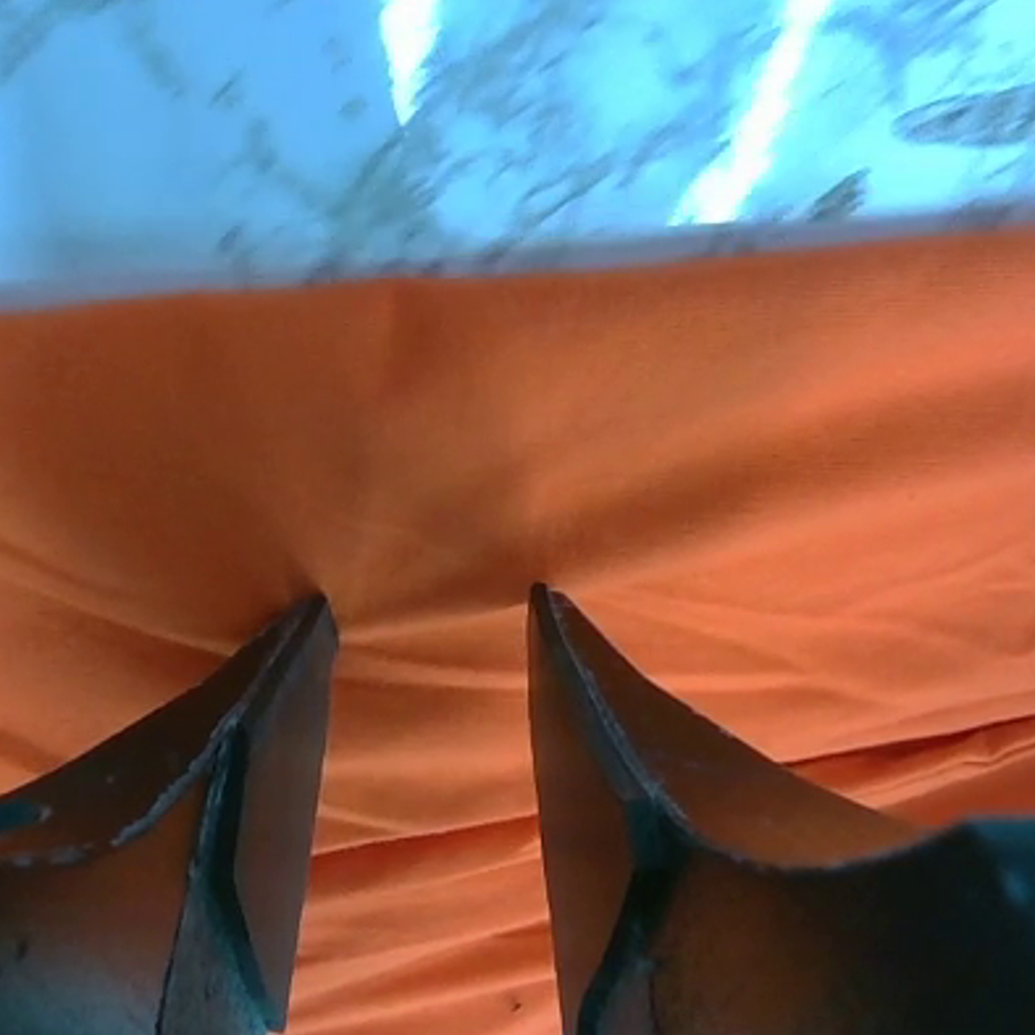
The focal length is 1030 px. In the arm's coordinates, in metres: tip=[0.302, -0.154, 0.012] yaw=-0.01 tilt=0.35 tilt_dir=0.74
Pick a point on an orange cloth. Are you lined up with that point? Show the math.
Orange cloth: at (907, 503)
Spot straight below the gripper: (412, 604)
Error right in the image ≈ 0.080 m
Error up in the image ≈ 0.005 m
Image right, in the arm's axes = (cos(yaw), sin(yaw)) = (cos(-0.01), sin(-0.01)) = (1.000, -0.010)
Image up, in the arm's axes = (-sin(yaw), cos(yaw)) = (0.010, 1.000)
Move = error right × image right + error up × image up = 0.080 × (1.000, -0.010) + 0.005 × (0.010, 1.000) = (0.080, 0.004) m
New position = tip + move = (0.302, -0.154) + (0.080, 0.004) = (0.382, -0.150) m
Distance to move = √(0.080² + 0.004²) = 0.080 m
Lined up (within 0.02 m)? 0.080 ≥ 0.02, so no
